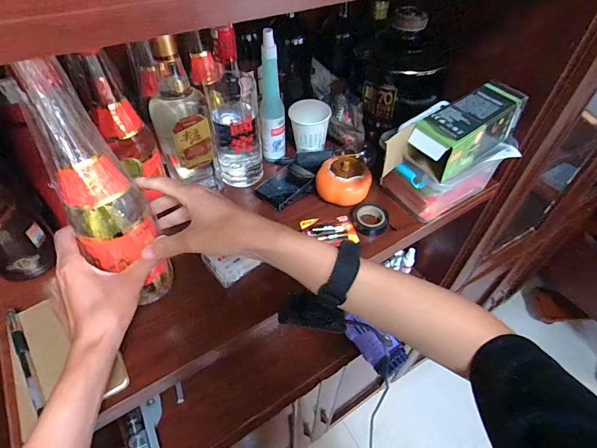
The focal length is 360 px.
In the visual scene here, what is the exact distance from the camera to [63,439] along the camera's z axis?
28.9 centimetres

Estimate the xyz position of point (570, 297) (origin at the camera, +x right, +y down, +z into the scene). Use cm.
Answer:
(126.6, 33.8, 159.3)

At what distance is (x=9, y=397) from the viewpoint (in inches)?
16.40

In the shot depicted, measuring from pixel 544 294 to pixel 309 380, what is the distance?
5.129 feet

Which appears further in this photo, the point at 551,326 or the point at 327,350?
the point at 551,326

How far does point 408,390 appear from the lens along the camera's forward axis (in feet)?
4.288

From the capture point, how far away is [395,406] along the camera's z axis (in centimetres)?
133.4

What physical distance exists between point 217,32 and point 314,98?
25.7 cm

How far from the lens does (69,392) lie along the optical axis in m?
0.305

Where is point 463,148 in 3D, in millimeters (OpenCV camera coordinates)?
(228, -104, 482)

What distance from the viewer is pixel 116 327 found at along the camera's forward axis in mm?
341

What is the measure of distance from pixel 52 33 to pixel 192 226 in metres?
0.199

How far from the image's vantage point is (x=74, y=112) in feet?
1.021

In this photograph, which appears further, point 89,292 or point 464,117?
point 464,117

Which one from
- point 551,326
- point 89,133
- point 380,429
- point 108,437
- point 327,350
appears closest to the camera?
point 89,133

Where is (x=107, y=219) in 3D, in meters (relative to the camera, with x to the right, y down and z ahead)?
(-0.182, -0.004, 0.353)

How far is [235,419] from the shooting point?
832 mm

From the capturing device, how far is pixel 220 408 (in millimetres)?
828

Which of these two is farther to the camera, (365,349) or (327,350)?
(327,350)

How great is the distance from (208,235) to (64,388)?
170 mm

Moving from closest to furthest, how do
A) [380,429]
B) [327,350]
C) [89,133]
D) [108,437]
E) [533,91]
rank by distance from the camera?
[89,133] < [533,91] < [108,437] < [327,350] < [380,429]

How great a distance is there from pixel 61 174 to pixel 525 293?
86.77 inches

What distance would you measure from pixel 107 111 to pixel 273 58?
9.70 inches
